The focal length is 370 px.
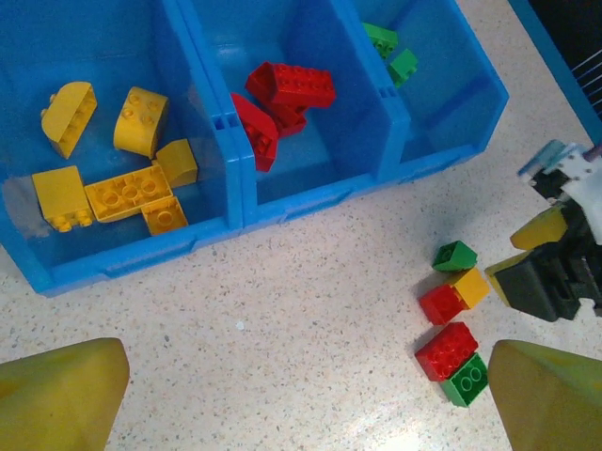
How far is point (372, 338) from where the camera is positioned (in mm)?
372

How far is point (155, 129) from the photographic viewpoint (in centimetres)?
32.1

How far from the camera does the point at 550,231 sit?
1.128 feet

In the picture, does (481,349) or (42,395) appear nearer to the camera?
(42,395)

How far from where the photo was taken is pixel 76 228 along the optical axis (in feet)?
1.022

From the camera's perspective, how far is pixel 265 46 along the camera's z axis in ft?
1.422

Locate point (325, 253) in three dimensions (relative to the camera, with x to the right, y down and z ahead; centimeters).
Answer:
(2.6, 3.0, 38.4)

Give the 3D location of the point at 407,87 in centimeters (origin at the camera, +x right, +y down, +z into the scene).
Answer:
(14.2, -18.3, 48.5)

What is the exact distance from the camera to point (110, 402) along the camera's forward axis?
0.087m

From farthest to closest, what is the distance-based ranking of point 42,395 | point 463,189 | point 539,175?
point 463,189
point 539,175
point 42,395

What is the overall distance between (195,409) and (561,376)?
0.298m

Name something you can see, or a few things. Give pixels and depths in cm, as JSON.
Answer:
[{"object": "green brick", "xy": [467, 380], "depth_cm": 37.0}]

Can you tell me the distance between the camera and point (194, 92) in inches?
10.80

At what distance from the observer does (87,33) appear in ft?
1.083

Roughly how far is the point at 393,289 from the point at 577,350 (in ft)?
0.876

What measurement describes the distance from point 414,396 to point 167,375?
240 mm

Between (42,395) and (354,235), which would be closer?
(42,395)

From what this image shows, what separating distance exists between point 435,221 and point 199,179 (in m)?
0.279
